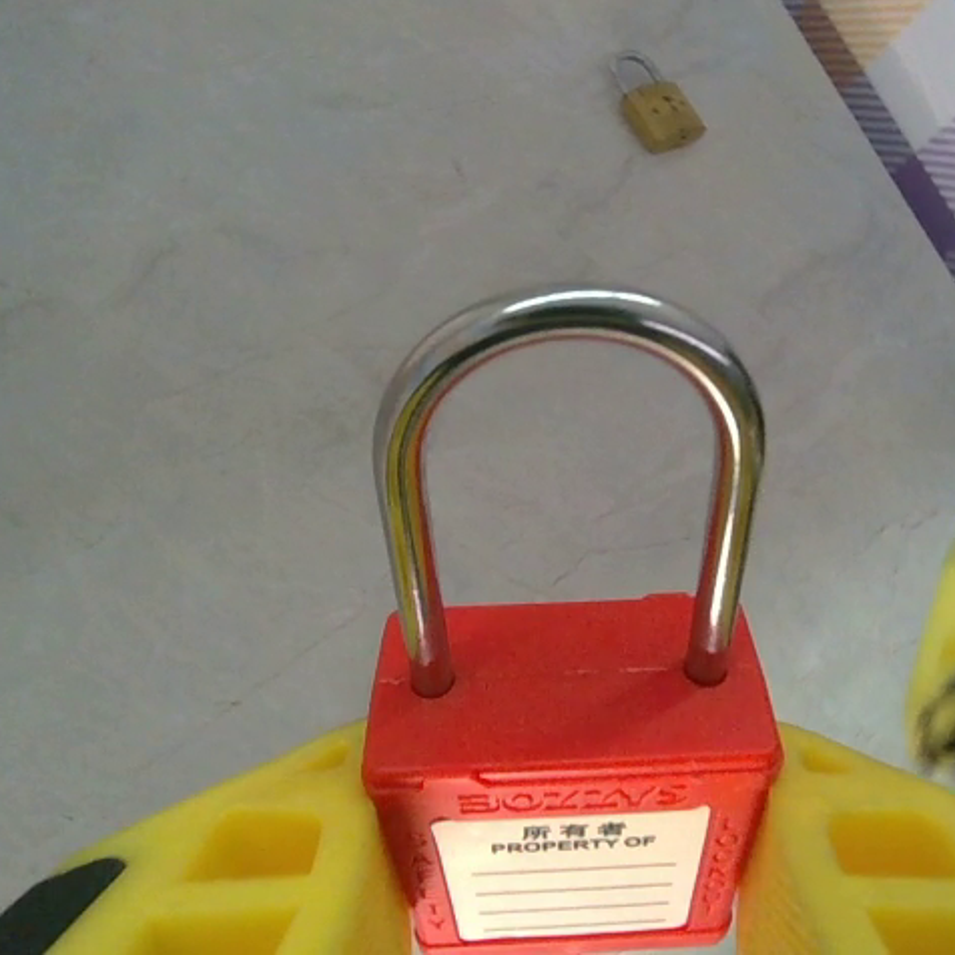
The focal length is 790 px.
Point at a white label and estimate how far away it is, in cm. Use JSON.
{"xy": [582, 873], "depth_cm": 7.9}
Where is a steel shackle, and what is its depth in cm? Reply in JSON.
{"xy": [492, 328], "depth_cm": 5.8}
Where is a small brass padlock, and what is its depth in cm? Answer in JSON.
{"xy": [667, 123], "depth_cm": 50.2}
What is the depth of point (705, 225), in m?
0.50
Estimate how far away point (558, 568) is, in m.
0.37
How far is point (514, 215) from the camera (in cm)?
43.7
